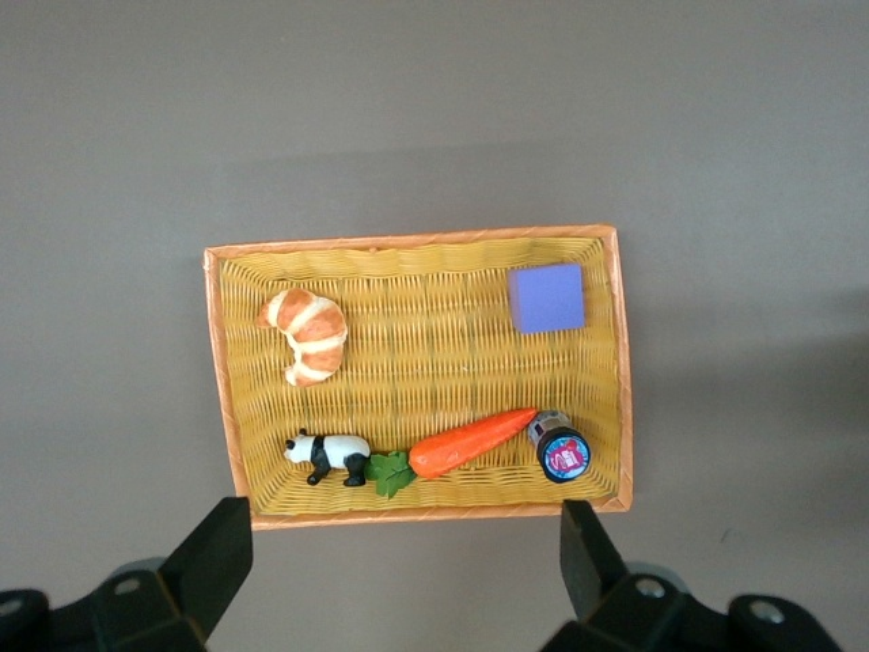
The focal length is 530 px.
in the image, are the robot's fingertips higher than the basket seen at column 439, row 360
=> no
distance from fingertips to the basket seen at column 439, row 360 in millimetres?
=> approximately 404 millimeters
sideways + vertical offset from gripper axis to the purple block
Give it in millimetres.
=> right: 113 millimeters, up: 61 millimeters
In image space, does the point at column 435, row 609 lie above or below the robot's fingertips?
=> below
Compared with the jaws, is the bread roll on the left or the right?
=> left
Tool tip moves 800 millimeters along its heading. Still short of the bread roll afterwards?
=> no
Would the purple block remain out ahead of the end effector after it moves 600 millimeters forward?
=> no
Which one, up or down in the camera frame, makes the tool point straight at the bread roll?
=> up
